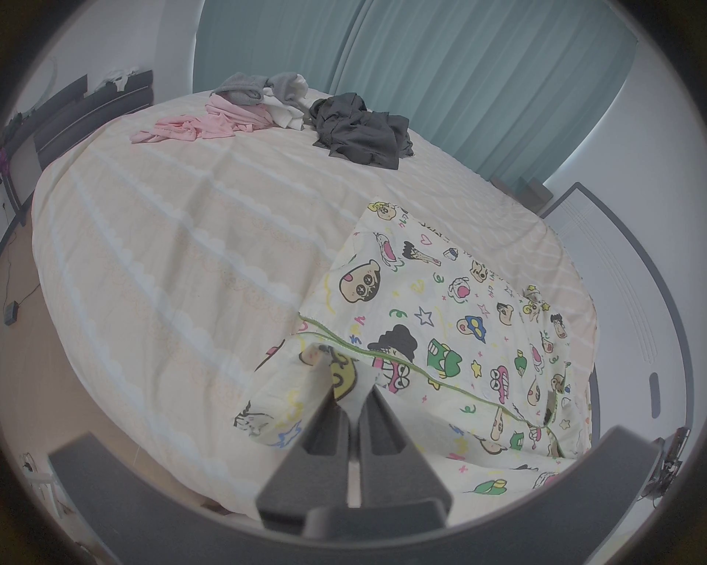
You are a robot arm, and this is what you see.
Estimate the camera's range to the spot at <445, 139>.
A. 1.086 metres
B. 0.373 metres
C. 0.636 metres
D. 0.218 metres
A.
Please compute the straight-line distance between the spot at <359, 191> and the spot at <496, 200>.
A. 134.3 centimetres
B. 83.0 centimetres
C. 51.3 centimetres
B.
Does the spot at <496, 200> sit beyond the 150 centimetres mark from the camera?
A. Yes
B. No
B.
